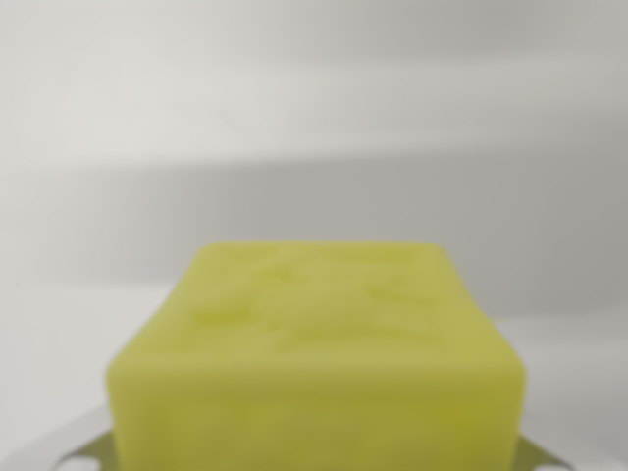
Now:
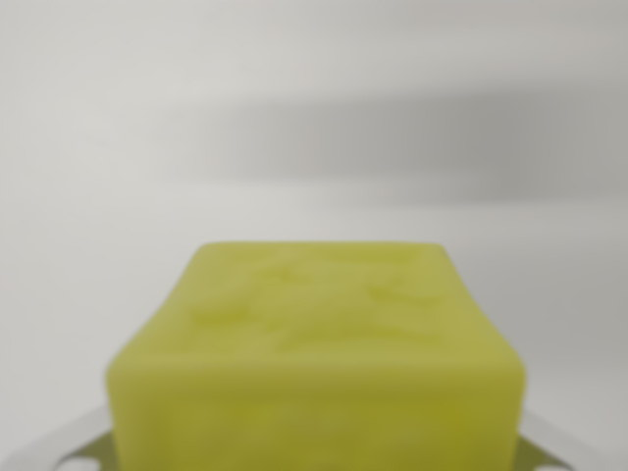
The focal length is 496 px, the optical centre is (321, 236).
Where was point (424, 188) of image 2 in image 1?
[502, 268]
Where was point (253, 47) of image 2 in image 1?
[190, 15]
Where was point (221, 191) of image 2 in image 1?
[142, 274]
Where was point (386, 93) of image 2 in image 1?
[438, 100]
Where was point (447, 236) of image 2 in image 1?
[540, 348]
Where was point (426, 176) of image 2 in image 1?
[506, 246]
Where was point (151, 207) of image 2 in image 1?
[21, 300]
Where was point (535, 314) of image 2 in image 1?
out of view
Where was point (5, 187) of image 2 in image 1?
out of view
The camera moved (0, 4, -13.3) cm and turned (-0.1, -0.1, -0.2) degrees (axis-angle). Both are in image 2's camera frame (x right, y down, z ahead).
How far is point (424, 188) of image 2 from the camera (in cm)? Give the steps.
In image 1: (502, 268)
Lens distortion: small
Corrected for the turn = (502, 268) rotated by (0.1, 0.1, 0.2) degrees = (503, 268)
Shift in y = 268 - 188 = 80 px
Pixels from centre = 268 - 236 = 32 px
Depth = (focal length * move down - pixels from centre * move ahead) / shift = (496 * 4 - 32 * (-13.3)) / 80 = (1984 - (-425.6)) / 80 = 2409.6 / 80 = 30.1 cm
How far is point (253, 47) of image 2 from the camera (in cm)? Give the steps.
In image 1: (190, 15)
Lens distortion: small
Corrected for the turn = (190, 15) rotated by (0.1, 0.1, 0.2) degrees = (192, 14)
Shift in x = 192 - 253 = -61 px
Pixels from centre = 192 - 321 = -129 px
Depth = (focal length * move right - pixels from centre * move ahead) / shift = (496 * 0 - (-129) * (-13.3)) / (-61) = (0 - 1715.7) / (-61) = -1715.7 / (-61) = 28.1 cm
